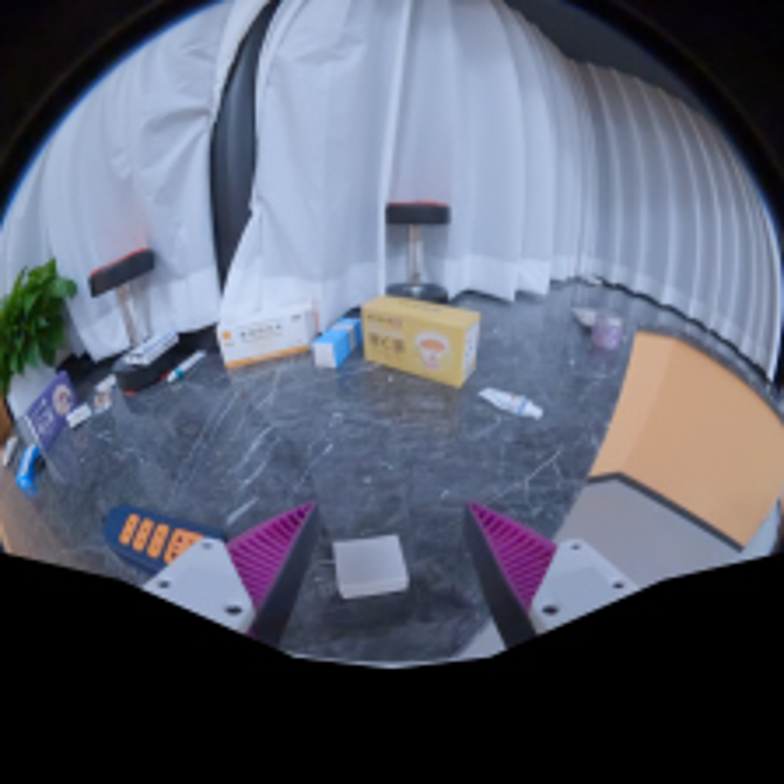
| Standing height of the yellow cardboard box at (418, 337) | 100 mm. |
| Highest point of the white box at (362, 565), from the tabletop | 28 mm. |
